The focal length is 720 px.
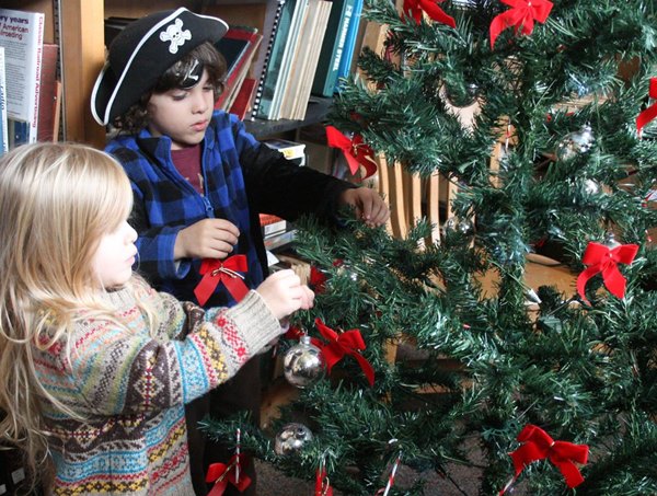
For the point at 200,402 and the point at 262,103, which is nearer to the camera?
the point at 200,402

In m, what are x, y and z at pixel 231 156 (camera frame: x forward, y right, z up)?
(1.34, -0.18, 0.17)

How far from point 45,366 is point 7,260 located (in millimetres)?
144

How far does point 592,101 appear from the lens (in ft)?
2.82

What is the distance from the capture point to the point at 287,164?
1359 mm

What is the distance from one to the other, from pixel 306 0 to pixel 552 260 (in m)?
0.81

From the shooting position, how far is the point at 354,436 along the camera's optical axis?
3.19 ft

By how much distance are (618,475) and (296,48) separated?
3.82ft

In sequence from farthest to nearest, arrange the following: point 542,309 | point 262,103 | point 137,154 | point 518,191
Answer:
point 262,103 > point 137,154 > point 542,309 > point 518,191

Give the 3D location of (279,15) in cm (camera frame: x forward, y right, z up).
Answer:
(164, -11, 53)

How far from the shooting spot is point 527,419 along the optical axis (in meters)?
0.96

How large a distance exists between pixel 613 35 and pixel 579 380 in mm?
418

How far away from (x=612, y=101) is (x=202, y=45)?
68 cm

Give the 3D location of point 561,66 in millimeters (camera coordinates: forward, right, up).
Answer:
(833, 268, 210)

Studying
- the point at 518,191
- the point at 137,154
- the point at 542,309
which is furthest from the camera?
the point at 137,154

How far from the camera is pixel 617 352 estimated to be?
0.93 metres

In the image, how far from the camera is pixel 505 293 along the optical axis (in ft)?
3.08

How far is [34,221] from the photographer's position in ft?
2.93

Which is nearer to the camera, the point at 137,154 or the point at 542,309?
the point at 542,309

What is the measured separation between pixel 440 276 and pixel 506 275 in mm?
96

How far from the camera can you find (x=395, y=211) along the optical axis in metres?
1.84

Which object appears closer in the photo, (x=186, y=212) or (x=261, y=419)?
(x=186, y=212)

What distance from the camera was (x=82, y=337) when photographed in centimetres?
90
